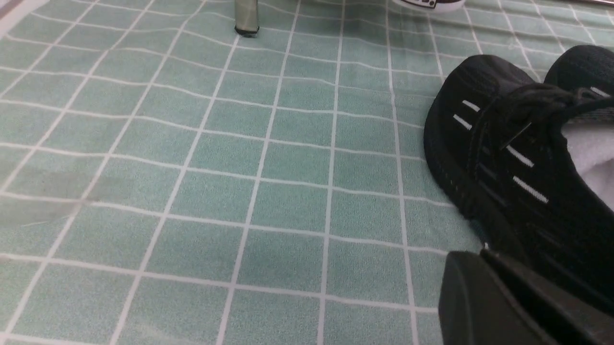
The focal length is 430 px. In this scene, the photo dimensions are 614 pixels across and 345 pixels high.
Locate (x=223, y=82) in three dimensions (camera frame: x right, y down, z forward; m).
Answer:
(-0.075, -0.083, 0.375)

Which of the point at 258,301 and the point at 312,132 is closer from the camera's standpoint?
the point at 258,301

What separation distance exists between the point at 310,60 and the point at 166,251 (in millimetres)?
243

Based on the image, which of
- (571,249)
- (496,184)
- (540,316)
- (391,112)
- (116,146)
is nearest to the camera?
(540,316)

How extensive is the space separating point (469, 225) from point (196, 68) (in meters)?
0.262

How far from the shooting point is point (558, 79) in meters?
0.361

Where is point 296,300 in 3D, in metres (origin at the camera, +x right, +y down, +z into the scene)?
(-0.007, 0.066, 0.234)

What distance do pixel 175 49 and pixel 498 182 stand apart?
0.995ft

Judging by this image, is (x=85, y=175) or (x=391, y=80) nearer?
(x=85, y=175)

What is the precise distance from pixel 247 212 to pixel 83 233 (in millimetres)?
95

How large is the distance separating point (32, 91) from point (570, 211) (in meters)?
0.379

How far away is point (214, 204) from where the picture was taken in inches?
10.87

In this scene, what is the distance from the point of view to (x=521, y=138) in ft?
0.844

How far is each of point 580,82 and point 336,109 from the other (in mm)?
194

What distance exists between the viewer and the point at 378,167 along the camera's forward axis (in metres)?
0.316

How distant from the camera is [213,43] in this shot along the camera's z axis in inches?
16.52

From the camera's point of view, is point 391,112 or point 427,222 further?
point 391,112

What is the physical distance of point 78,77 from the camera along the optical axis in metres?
0.357

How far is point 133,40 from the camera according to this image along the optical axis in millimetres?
408

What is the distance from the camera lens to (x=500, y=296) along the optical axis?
0.094 m

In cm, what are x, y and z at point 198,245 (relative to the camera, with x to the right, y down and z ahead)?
(-6.5, 4.0, 25.3)

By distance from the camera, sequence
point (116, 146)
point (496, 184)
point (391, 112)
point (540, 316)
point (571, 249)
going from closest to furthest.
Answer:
point (540, 316) < point (571, 249) < point (496, 184) < point (116, 146) < point (391, 112)

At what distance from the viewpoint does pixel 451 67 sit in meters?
0.432
